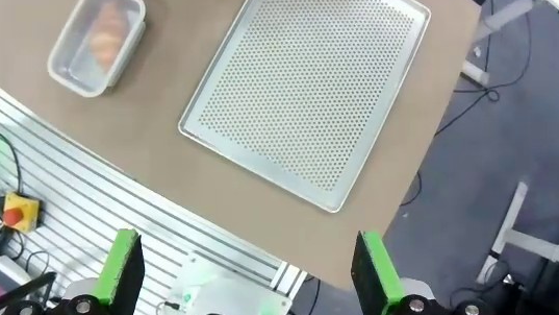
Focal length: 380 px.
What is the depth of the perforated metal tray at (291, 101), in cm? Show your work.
Real span ~ 30.8 cm
Opposite edges: (229, 31), (387, 114)
Span in the image = sqrt((387 - 229)**2 + (114 - 31)**2) = 178 px
Distance = focal length * real span / span in the image = 380 * 30.8 / 178 = 65.8 cm
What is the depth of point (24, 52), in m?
0.666
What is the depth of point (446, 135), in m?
1.450
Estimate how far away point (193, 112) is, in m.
0.640
